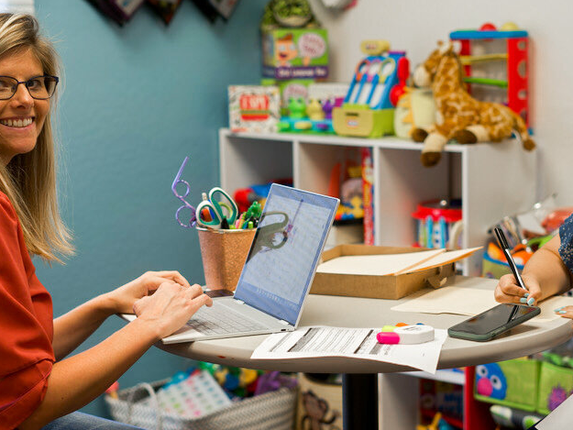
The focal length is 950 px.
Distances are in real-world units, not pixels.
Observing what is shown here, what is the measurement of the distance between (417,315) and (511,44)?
4.22 feet

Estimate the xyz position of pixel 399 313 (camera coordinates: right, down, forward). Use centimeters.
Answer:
(20, 17, 167)

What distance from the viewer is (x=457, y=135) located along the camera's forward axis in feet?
8.43

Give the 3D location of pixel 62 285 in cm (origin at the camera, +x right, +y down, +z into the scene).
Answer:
(-68, 22, 291)

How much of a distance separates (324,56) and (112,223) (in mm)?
901

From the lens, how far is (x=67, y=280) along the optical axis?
115 inches

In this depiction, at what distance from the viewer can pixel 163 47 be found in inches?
122

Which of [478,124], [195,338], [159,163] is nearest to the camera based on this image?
[195,338]

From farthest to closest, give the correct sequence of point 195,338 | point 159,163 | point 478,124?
point 159,163
point 478,124
point 195,338

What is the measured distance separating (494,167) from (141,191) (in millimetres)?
1158

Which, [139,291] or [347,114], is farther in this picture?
[347,114]

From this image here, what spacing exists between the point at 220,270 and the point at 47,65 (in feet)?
1.62

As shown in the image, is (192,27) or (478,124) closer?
(478,124)

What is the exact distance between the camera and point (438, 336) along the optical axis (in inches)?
59.0

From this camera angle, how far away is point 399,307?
5.61ft

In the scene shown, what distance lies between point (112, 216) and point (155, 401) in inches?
24.5

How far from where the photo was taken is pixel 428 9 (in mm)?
2989

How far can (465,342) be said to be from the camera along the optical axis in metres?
1.45

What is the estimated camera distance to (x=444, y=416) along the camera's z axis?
2.81 metres

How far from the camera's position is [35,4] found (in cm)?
279

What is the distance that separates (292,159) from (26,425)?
6.97ft

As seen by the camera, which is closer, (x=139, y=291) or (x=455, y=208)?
(x=139, y=291)

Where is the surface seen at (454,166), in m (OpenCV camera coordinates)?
(0.53, -0.15, 2.97)
